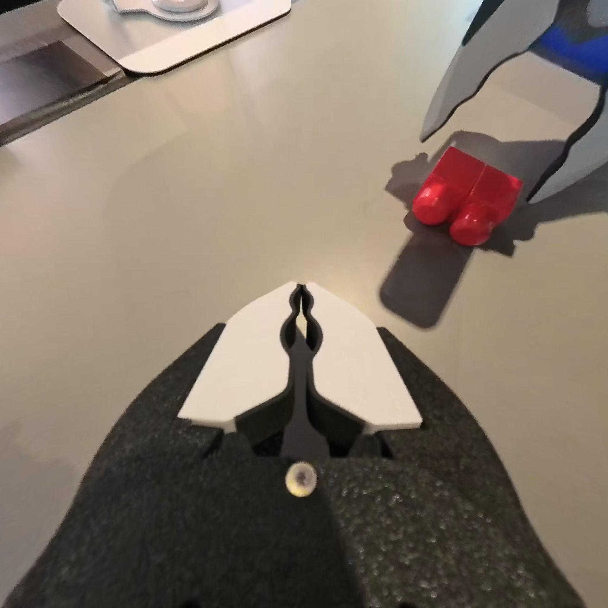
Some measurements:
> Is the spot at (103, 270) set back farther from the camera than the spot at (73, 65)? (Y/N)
N.
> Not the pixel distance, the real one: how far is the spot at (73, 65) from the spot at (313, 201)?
The distance is about 0.282 metres.
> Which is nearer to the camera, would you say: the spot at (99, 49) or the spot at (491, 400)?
It's the spot at (491, 400).
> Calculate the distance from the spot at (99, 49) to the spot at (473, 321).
Straight line: 0.440 metres.
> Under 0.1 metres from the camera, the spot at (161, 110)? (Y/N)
N.
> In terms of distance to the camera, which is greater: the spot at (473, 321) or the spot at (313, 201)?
The spot at (313, 201).
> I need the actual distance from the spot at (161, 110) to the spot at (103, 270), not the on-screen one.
About 0.169 metres.
